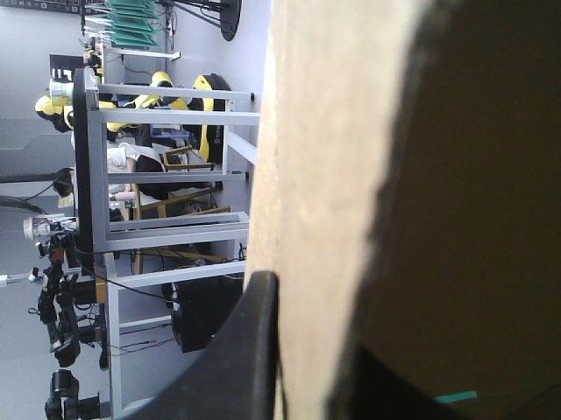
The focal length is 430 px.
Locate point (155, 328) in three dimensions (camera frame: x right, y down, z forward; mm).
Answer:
(-770, 892, 2765)

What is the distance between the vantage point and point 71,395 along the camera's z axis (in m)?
1.931

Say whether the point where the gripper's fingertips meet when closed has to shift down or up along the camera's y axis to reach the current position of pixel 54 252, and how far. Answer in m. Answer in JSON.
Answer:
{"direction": "down", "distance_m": 0.248}

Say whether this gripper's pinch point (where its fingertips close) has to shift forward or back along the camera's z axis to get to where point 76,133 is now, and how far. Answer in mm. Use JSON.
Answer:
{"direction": "forward", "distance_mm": 1606}

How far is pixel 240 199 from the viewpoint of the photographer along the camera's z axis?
3.270m

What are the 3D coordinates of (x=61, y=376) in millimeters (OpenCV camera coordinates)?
(-932, 818, 1897)

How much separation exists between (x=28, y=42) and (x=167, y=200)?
318.9 cm

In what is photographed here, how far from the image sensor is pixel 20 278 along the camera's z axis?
2.140 metres

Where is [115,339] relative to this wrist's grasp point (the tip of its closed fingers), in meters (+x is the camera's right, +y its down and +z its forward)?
(-0.746, 0.668, 1.892)

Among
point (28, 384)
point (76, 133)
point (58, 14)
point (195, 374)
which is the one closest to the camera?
point (195, 374)

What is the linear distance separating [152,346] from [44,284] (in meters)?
1.043

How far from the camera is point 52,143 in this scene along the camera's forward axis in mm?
5066

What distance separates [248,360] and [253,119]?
198.7 centimetres

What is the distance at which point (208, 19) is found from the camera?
3.764 m

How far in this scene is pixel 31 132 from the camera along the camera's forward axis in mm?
5173

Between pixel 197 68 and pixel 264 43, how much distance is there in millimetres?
1739

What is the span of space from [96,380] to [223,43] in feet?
8.498

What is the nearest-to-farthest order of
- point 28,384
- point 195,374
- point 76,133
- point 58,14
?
point 195,374 → point 76,133 → point 28,384 → point 58,14

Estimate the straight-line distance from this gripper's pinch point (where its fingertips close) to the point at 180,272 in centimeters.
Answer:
194.3

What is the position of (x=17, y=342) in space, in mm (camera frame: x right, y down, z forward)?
(-1847, 1103, 3122)

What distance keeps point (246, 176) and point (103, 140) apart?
1.375 m

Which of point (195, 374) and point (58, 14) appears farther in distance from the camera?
point (58, 14)

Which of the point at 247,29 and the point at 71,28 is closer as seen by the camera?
the point at 247,29

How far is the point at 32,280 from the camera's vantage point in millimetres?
1827

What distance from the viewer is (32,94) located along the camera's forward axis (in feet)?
17.532

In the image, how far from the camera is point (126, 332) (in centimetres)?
270.1

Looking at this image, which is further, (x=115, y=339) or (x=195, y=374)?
(x=115, y=339)
